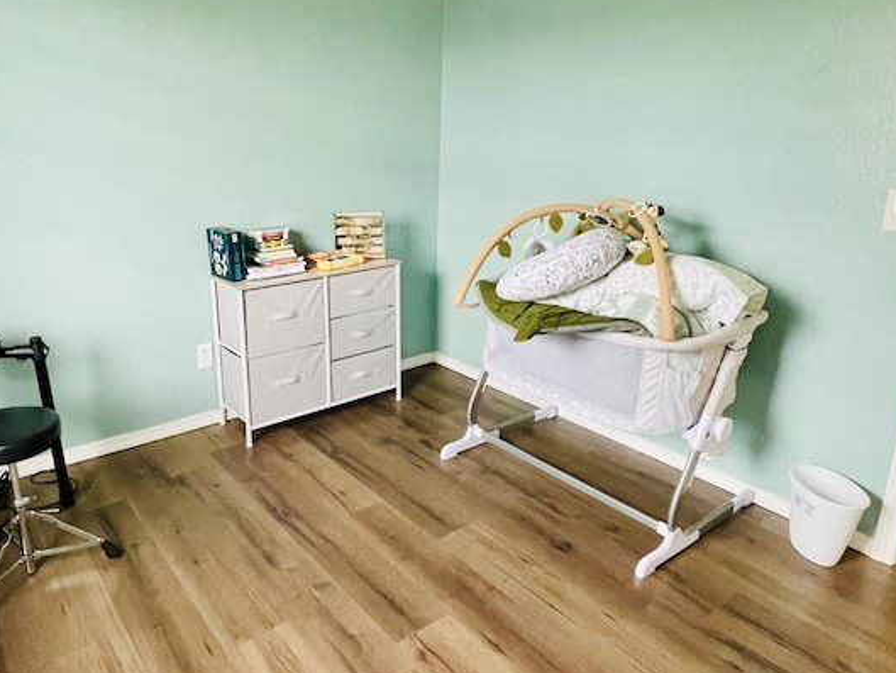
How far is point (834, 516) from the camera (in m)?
2.04
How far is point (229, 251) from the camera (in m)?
2.73
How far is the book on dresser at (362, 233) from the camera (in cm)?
313.1
